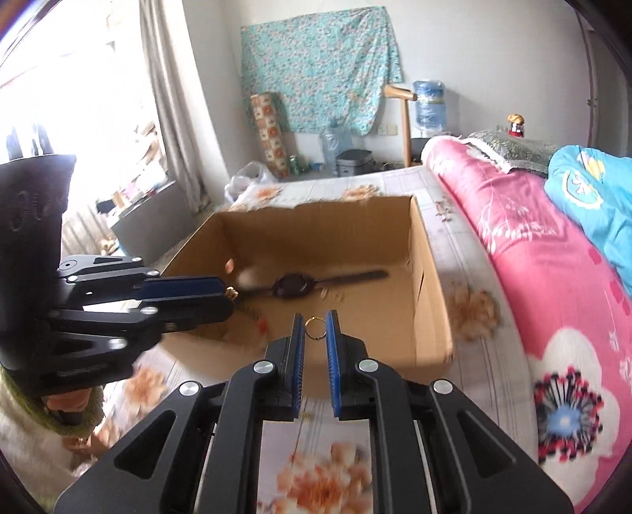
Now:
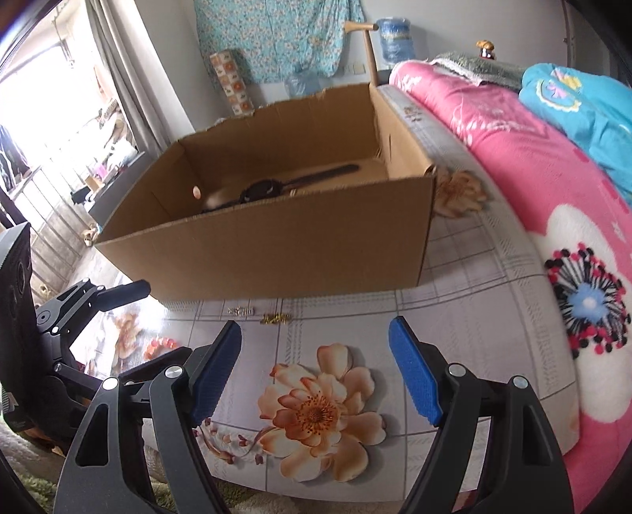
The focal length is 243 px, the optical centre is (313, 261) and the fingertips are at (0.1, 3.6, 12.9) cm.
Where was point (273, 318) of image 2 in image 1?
[297, 413]
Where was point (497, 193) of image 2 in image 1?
[507, 317]
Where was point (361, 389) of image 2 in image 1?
[362, 479]
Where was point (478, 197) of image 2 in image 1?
[490, 322]
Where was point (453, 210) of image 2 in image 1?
[465, 334]
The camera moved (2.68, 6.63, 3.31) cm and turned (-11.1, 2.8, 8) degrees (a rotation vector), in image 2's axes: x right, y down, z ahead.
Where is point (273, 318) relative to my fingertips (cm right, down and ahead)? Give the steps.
Match in image 1: (297, 413)
Lens distortion: too large to triangulate
Depth ≈ 21.1 cm
Right of the camera ≈ -3.5 cm
Down from the camera ≈ 5.1 cm
From the fingertips = (right, down, depth) - fingertips = (-3.5, 5.1, 21.1) - (0.1, 3.6, 12.9) = (-3.6, 1.5, 8.2) cm
Between the fingers? no
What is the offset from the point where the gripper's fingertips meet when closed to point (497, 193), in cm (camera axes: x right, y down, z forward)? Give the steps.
Match in image 1: (507, 317)
Lens distortion: too large to triangulate
Depth ≈ 20.6 cm
Right of the camera ≈ 20.5 cm
Down from the camera ≈ -7.5 cm
From the fingertips = (right, down, depth) - fingertips = (20.5, -7.5, 20.6) - (0.1, 3.6, 12.9) = (20.4, -11.1, 7.7) cm
Between the fingers? no
